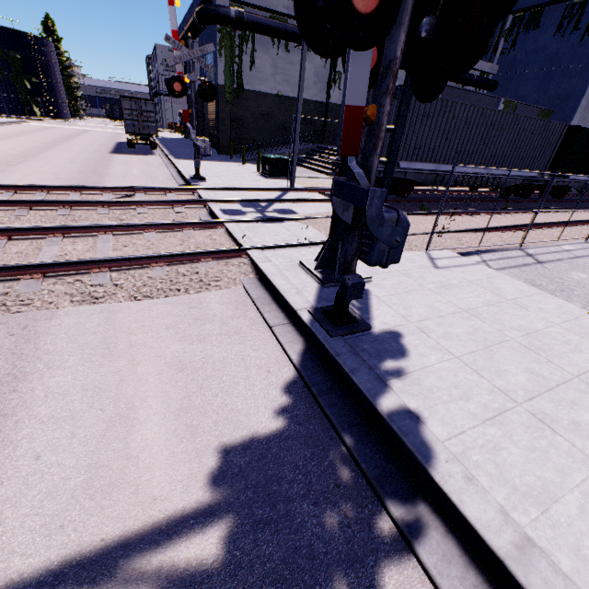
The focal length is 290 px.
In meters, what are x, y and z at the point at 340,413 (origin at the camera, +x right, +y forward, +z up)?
(0.49, 3.17, -1.28)

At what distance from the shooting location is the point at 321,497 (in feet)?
8.17

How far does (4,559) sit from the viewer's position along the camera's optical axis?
6.45 feet

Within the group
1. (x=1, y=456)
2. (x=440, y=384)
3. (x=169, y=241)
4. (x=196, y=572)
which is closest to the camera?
(x=196, y=572)

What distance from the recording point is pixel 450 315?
488cm

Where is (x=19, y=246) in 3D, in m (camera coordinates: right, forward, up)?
(-5.57, 5.97, 0.98)

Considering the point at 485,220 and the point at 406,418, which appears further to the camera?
the point at 485,220

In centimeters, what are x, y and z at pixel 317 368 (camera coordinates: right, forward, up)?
(29, 374, -94)

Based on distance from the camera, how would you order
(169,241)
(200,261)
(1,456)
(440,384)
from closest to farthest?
(1,456)
(440,384)
(200,261)
(169,241)

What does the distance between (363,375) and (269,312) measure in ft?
6.38

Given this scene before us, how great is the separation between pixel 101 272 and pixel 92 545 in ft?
13.9

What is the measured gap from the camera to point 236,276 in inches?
227

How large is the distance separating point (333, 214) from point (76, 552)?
5080 millimetres

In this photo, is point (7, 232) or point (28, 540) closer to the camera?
point (28, 540)

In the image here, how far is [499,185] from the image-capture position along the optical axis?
1556 cm

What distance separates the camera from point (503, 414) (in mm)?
3131

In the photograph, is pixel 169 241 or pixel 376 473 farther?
pixel 169 241

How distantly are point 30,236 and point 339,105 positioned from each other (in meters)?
28.5

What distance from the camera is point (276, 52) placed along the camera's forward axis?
77.7 ft

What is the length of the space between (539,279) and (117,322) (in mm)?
9204

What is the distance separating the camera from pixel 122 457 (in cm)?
262

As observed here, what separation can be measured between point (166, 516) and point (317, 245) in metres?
6.00

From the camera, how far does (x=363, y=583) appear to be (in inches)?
80.0
